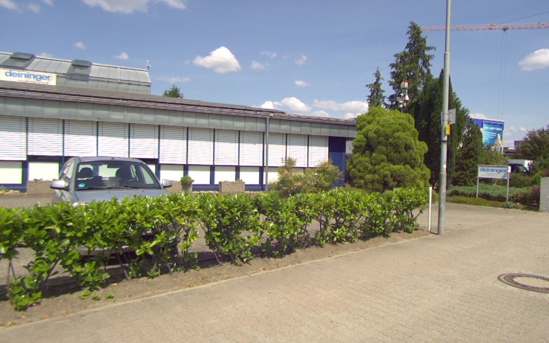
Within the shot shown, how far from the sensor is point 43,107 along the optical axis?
1278cm

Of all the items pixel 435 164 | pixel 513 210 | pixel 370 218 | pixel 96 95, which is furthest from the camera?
pixel 435 164

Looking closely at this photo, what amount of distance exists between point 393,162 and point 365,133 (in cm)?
166

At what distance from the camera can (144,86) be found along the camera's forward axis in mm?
21735

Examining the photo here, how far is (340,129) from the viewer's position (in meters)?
17.7

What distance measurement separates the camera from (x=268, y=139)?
53.9 feet

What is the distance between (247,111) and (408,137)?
21.6 ft

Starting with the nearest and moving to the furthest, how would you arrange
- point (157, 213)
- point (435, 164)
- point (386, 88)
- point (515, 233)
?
point (157, 213), point (515, 233), point (435, 164), point (386, 88)

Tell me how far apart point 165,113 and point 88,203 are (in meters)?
10.8

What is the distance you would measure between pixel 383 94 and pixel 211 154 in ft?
37.8

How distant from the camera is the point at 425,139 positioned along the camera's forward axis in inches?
676

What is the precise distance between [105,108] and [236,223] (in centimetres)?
807

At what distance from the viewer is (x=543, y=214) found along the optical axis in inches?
438

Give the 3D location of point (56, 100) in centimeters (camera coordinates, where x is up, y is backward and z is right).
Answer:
(240, -1290, -761)

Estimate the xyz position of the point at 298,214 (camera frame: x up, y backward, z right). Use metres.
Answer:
(-0.67, -6.06, 0.40)

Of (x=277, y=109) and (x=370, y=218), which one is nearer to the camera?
(x=370, y=218)

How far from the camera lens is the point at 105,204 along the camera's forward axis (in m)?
4.16

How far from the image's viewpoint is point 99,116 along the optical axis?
44.3 feet

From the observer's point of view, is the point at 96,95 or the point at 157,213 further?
the point at 96,95

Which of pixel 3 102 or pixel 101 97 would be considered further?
pixel 101 97

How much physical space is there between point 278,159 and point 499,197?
8995 millimetres

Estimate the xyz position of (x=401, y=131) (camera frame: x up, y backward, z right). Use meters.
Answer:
(1.46, -14.16, 4.85)

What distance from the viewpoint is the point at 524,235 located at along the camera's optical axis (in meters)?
7.65
